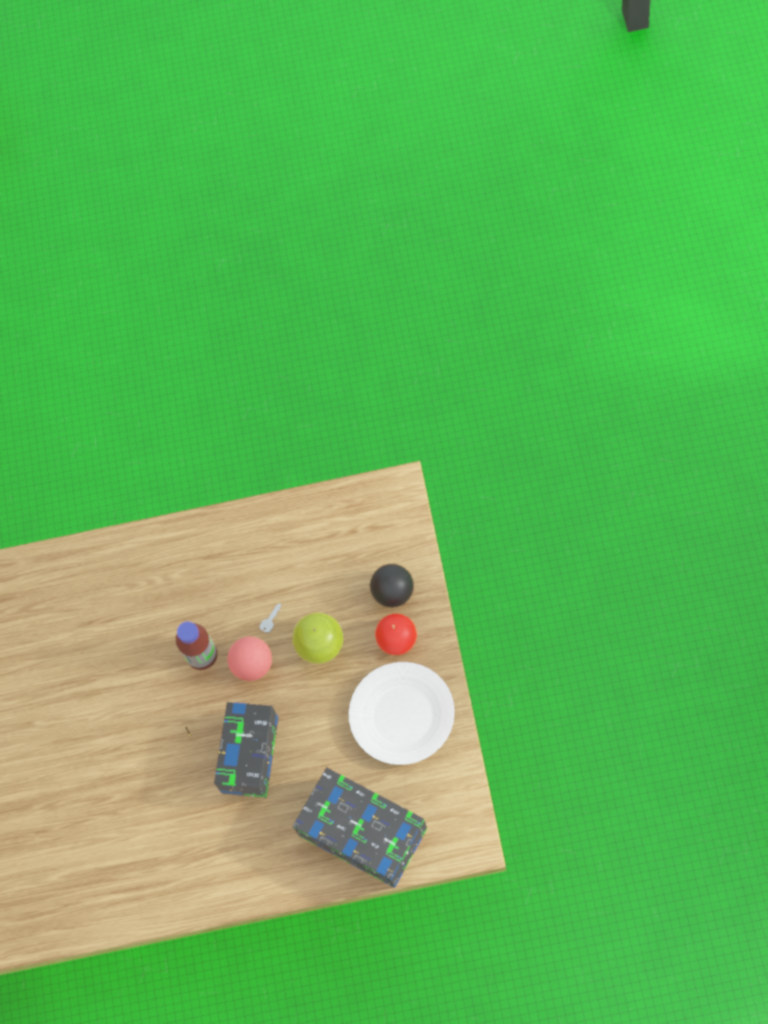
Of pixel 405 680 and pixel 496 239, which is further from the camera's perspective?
pixel 496 239

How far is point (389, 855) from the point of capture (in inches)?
103.19

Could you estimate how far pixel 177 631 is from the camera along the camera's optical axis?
2.733 metres

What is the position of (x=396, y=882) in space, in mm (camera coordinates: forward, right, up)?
(2660, 18, -533)

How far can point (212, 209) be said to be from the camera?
392.3 centimetres

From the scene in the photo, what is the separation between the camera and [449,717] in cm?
273.9

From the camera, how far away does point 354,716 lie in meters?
2.755

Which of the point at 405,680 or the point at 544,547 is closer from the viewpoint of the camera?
the point at 405,680

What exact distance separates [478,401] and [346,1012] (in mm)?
1210

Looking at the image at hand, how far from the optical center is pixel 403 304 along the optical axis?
378.9 centimetres

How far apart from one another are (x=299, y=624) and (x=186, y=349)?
3.859 ft

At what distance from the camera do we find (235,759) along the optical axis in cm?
270.2

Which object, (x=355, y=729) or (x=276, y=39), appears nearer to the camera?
(x=355, y=729)

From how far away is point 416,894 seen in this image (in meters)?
3.328

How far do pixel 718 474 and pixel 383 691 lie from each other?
108.4 centimetres

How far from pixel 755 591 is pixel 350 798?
44.91 inches

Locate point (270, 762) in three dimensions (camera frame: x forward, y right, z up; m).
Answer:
(2.747, -0.169, -0.372)

